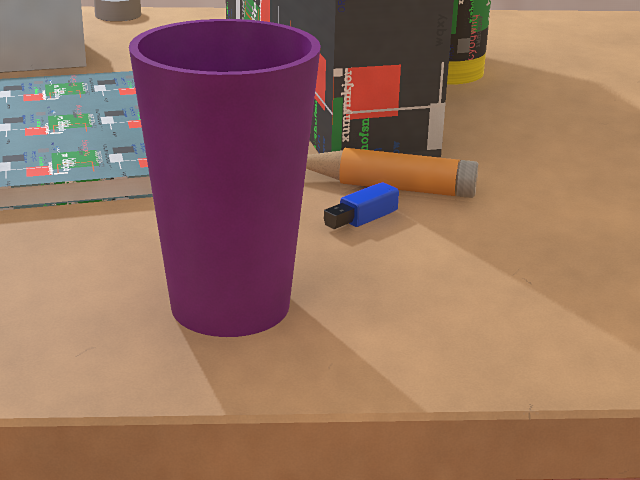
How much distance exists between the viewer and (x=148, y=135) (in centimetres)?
35.9

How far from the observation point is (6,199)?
48.0 centimetres

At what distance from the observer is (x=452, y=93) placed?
2.097 feet

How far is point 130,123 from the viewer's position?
54.9cm

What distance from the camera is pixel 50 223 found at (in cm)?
46.9

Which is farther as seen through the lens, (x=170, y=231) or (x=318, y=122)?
(x=318, y=122)

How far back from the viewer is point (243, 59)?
1.288 ft

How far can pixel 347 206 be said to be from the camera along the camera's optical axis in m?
0.470

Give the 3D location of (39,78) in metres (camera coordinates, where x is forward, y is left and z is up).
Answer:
(0.611, 0.164, 0.095)

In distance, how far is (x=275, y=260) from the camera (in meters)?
0.379

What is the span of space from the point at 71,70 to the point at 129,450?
0.373 meters

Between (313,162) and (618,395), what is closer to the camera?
(618,395)

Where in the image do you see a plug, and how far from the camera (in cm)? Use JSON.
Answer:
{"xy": [363, 206], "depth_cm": 46.9}

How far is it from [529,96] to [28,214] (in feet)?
1.038

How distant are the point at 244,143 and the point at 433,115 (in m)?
0.203

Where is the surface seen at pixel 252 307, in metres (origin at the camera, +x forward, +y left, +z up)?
(0.384, 0.025, -0.025)

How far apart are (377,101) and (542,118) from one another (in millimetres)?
133

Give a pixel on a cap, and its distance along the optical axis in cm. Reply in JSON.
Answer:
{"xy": [117, 10], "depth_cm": 76.1}

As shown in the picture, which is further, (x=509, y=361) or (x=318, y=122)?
(x=318, y=122)
